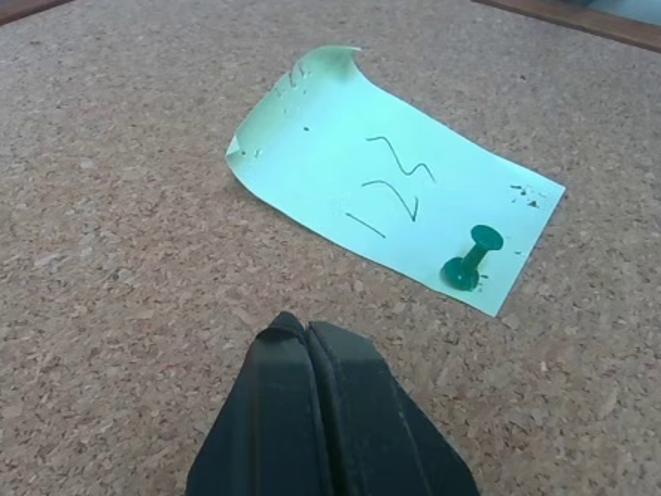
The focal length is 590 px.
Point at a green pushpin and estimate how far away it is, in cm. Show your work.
Position in the image: (468, 258)
Endpoints: (453, 287), (490, 228)
Apparent size = sqrt((490 - 453)^2 + (287 - 228)^2) = 70 px
Real size ≈ 1.5 cm
Distance from the camera = focal length * real size / apparent size = 590 * 1.5 / 70 = 12.6 cm
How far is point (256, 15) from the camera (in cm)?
21.9
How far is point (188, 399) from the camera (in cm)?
10.2
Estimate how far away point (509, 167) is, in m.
0.150
